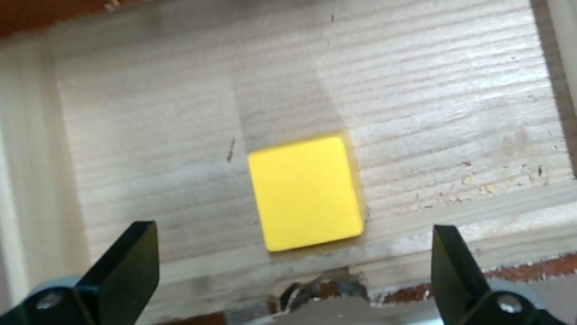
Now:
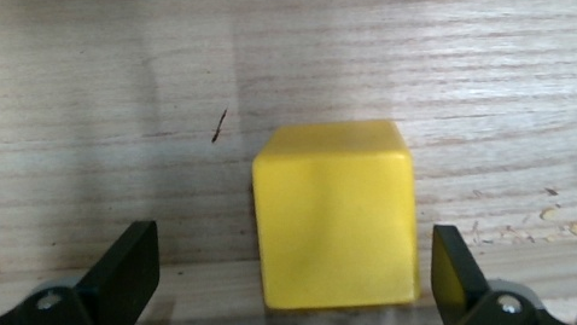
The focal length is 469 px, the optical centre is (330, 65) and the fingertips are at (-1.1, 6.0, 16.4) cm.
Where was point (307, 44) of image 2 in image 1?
[282, 85]
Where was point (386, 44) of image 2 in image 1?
[334, 77]
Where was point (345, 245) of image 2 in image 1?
[311, 203]
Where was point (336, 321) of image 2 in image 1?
[317, 262]
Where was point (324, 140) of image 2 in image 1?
[294, 143]
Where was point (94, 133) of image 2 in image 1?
[149, 167]
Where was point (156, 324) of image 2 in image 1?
[200, 280]
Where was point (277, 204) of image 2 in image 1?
[265, 183]
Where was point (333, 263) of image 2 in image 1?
[306, 216]
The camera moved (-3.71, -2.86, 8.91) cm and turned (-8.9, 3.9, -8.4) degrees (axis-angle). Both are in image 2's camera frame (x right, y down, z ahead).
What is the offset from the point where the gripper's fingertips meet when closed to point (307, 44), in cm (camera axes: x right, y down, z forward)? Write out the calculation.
In image 1: (282, 85)
Lens distortion: small
With the camera's turn undone = (282, 85) rotated by (8.9, -3.9, 8.4) degrees = (252, 2)
Shift in x = 252 - 307 = -55 px
Pixels from centre = 252 - 330 = -78 px
Depth = (focal length * move right - pixels from centre * move ahead) / shift = (469 * (-3.71) - (-78) * 8.91) / (-55) = (-1739.99 - (-694.98)) / (-55) = -1045.01 / (-55) = 19.0 cm
Right of the camera = (x - centre x) * depth / focal length = (307 - 330) * 19.0 / 469 = -0.9 cm
Down from the camera = (y - centre y) * depth / focal length = (44 - 65) * 19.0 / 469 = -0.9 cm
Offset = (right, down, depth) - fingertips = (-0.9, -0.9, 19.0) - (-1.1, 6.0, 16.4) = (0.2, -6.9, 2.6) cm
Between the fingers? no
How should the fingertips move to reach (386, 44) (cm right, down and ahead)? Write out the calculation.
In image 1: (334, 77)
Lens distortion: small
With the camera's turn undone = (334, 77) rotated by (8.9, -3.9, 8.4) degrees = (306, 2)
Shift in x = 306 - 386 = -80 px
Pixels from centre = 306 - 330 = -24 px
Depth = (focal length * move right - pixels from centre * move ahead) / shift = (469 * (-3.71) - (-24) * 8.91) / (-80) = (-1739.99 - (-213.84)) / (-80) = -1526.15 / (-80) = 19.1 cm
Right of the camera = (x - centre x) * depth / focal length = (386 - 330) * 19.1 / 469 = 2.3 cm
Down from the camera = (y - centre y) * depth / focal length = (44 - 65) * 19.1 / 469 = -0.9 cm
Offset = (right, down, depth) - fingertips = (2.3, -0.9, 19.1) - (-1.1, 6.0, 16.4) = (3.4, -6.9, 2.7) cm
Between the fingers? no
